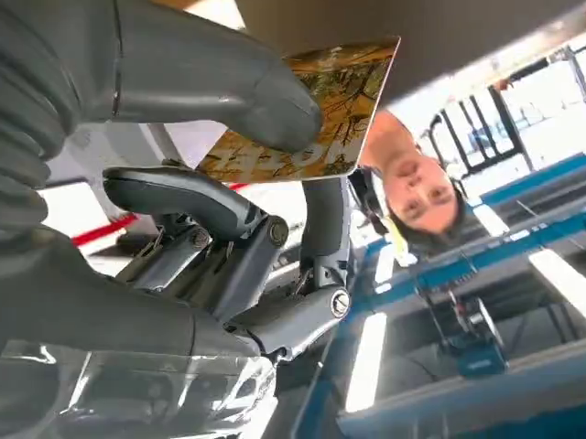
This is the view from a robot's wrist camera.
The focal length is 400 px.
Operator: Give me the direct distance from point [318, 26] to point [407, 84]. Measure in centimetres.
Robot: 8.6 centimetres
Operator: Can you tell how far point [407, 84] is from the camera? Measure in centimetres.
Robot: 30.6 centimetres
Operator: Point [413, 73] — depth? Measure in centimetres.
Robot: 30.5 centimetres
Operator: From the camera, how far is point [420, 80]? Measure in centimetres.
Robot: 30.3 centimetres
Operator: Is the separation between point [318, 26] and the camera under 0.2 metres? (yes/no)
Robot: No
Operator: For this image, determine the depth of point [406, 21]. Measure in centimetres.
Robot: 30.3 centimetres
